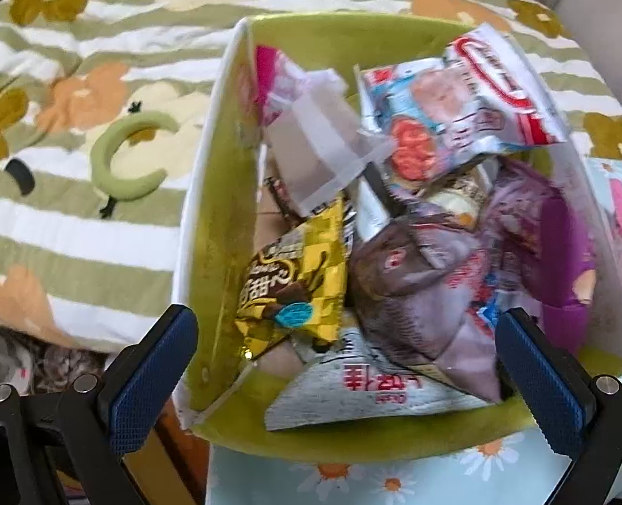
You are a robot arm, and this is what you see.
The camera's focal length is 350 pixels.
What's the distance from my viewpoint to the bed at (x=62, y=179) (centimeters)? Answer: About 50 centimeters.
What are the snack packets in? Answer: A yellow-green and white bin.
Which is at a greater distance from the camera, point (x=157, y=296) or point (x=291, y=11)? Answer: The more distant is point (x=291, y=11).
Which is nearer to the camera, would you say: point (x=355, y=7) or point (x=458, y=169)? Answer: Point (x=458, y=169) is the nearer one.
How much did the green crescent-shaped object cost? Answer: I can't tell its price from the photo.
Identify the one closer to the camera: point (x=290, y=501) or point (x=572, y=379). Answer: Point (x=572, y=379) is nearer the lens.
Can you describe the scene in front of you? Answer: A yellow-green and white bin full of assorted packets sits between your two gripper fingers. Around it is fabric with stripes and flowers, plus a light blue daisy-patterned surface below. A green crescent-shaped object lies on the striped fabric to the left.
